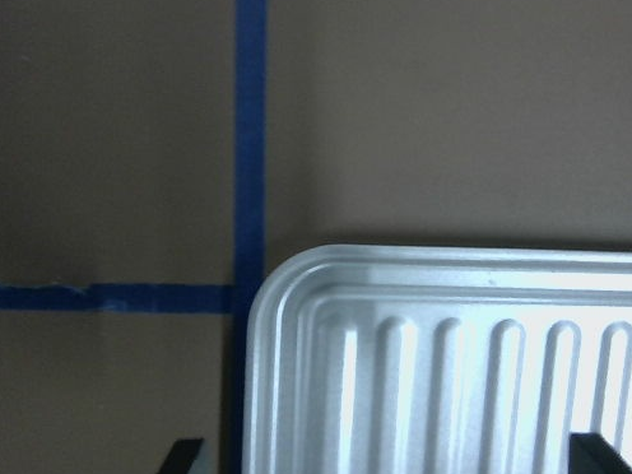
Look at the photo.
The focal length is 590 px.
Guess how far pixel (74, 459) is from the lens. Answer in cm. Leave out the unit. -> 20.9
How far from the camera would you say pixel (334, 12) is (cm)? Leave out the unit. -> 19.2
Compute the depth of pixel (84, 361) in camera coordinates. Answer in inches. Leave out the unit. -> 8.0
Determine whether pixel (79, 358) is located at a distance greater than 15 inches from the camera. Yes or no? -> No.
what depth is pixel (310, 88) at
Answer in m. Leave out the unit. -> 0.195
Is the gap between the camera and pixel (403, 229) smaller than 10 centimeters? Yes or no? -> No.
